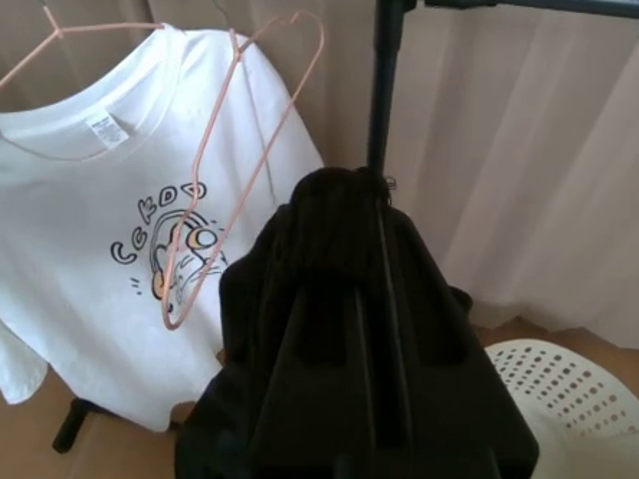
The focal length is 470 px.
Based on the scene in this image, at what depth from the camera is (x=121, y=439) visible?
4.261 ft

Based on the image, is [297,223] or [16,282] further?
[16,282]

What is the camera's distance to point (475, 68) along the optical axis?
80.8 cm

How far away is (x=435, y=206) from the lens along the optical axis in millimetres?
1110

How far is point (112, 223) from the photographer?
614 millimetres

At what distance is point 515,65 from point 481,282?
69.3 centimetres

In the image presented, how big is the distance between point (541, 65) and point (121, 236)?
2.277ft

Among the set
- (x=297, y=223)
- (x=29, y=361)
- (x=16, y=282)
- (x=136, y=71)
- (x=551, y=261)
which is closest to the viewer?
(x=297, y=223)

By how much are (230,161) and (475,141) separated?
1.616 feet

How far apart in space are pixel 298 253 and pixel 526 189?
1005 millimetres

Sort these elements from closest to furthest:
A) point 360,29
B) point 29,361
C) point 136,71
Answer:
point 136,71 < point 29,361 < point 360,29

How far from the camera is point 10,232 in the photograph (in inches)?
21.22

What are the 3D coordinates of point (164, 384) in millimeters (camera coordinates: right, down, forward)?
(-308, 292, 955)

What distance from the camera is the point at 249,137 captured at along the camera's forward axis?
2.115ft

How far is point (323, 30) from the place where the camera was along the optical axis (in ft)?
2.70

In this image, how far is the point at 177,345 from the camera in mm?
850

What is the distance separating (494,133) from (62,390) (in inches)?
52.73

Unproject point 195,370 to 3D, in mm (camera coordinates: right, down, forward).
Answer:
(-244, 260, 941)

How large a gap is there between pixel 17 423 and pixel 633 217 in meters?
1.65

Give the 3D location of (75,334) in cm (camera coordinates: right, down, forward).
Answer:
(-34.9, 13.7, 68.5)

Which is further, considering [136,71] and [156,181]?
[156,181]

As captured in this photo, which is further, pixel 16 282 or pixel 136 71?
pixel 16 282

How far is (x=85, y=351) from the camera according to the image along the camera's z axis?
719 millimetres
